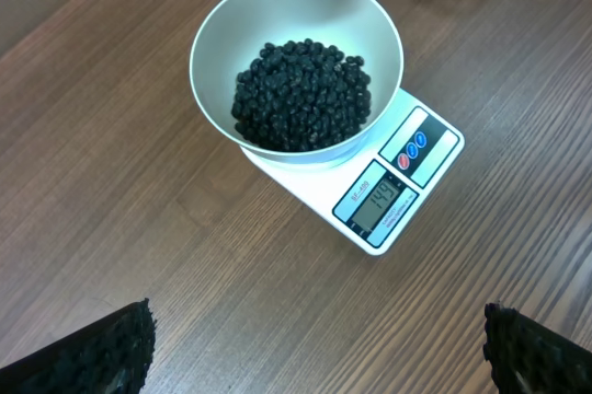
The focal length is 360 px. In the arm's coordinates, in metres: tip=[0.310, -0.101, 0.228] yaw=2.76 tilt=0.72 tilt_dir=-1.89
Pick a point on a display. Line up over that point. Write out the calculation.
Display: pixel (385, 193)
Where the gripper would land: (338, 303)
Offset right in the image ≈ 0.044 m
Offset up in the image ≈ 0.101 m
Image right, in the arm's axes = (cos(yaw), sin(yaw)) = (cos(2.76), sin(2.76)) = (-0.928, 0.372)
Image up, in the arm's axes = (-sin(yaw), cos(yaw)) = (-0.372, -0.928)
Move = offset right × image right + offset up × image up = 0.044 × (-0.928, 0.372) + 0.101 × (-0.372, -0.928) = (-0.078, -0.077) m
Target = tip + move = (0.310, -0.101) + (-0.078, -0.077) = (0.232, -0.178) m
Distance to move = √((-0.078)² + (-0.077)²) = 0.110 m
Lined up before moving (within 0.02 m)? 0.110 ≥ 0.02, so no
